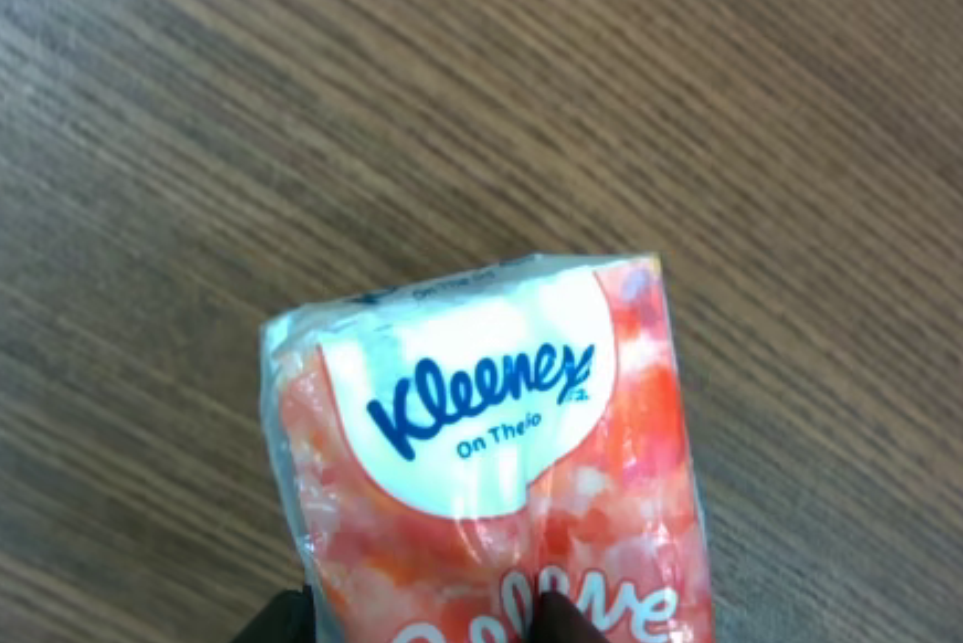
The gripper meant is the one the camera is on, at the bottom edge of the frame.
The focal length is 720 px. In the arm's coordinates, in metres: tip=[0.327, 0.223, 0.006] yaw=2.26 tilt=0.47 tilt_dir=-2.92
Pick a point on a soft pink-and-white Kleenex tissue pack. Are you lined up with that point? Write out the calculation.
Soft pink-and-white Kleenex tissue pack: at (493, 498)
Spot straight below the gripper: (419, 626)
Offset right in the image ≈ 0.005 m
Offset up in the image ≈ 0.020 m
Image right, in the arm's axes = (cos(yaw), sin(yaw)) = (cos(2.26), sin(2.26)) = (-0.636, 0.772)
Image up, in the arm's axes = (-sin(yaw), cos(yaw)) = (-0.772, -0.636)
Move = offset right × image right + offset up × image up = 0.005 × (-0.636, 0.772) + 0.020 × (-0.772, -0.636) = (-0.019, -0.009) m
New position = tip + move = (0.327, 0.223) + (-0.019, -0.009) = (0.308, 0.214) m
Distance to move = √((-0.019)² + (-0.009)²) = 0.021 m
Lined up (within 0.02 m)? 0.021 ≥ 0.02, so no
